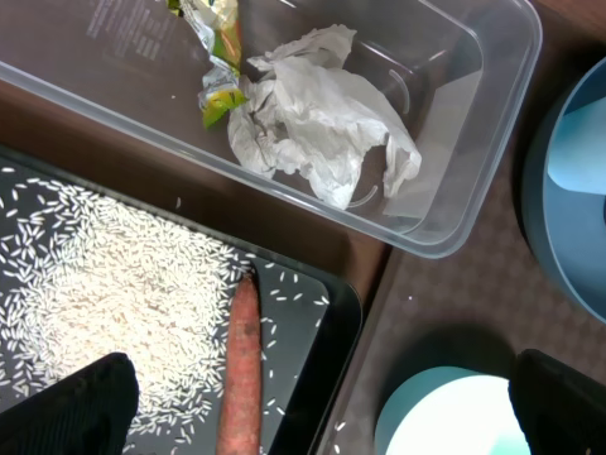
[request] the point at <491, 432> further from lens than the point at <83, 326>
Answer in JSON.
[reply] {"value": true}
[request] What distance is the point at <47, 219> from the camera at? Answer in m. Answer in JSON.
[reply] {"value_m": 0.242}
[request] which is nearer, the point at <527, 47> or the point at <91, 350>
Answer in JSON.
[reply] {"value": "point at <527, 47>"}
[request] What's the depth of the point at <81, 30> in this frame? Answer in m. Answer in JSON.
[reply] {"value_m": 0.241}
